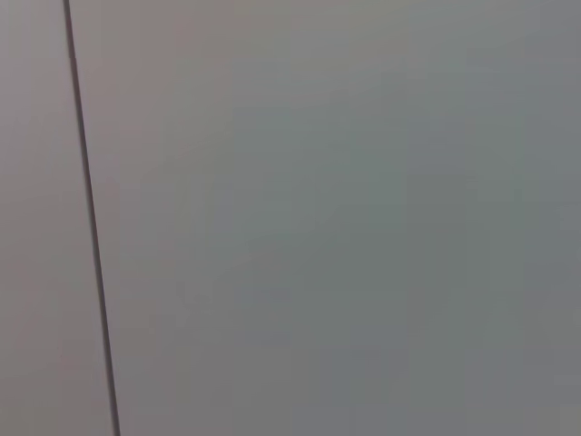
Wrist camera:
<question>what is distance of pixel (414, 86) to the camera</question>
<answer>About 0.306 m</answer>
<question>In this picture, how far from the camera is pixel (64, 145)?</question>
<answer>About 0.331 m</answer>
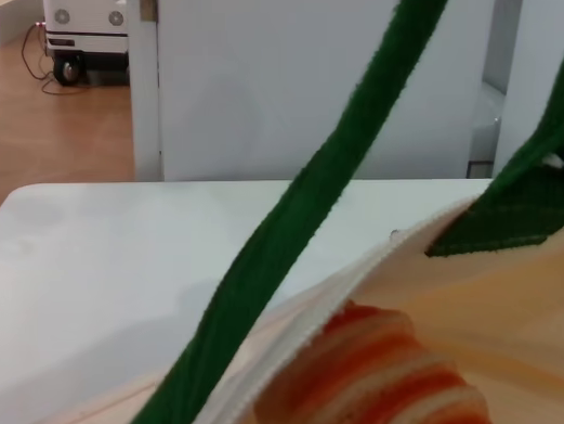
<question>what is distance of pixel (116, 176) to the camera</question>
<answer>About 2.686 m</answer>
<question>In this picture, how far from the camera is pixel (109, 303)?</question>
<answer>About 0.507 m</answer>
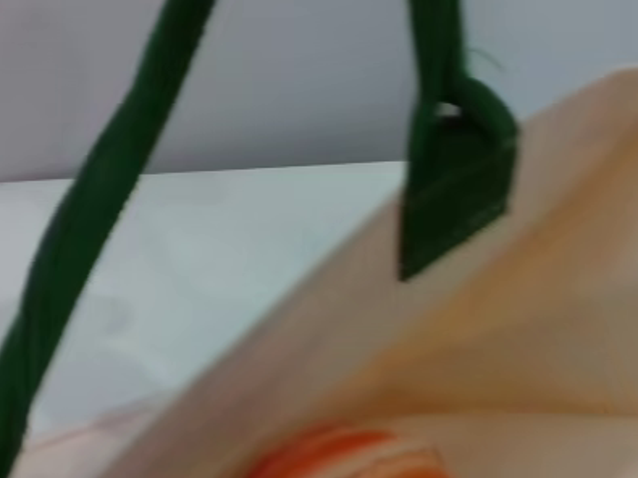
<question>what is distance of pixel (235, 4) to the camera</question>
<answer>About 0.783 m</answer>
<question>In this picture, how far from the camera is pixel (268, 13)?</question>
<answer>About 0.793 m</answer>
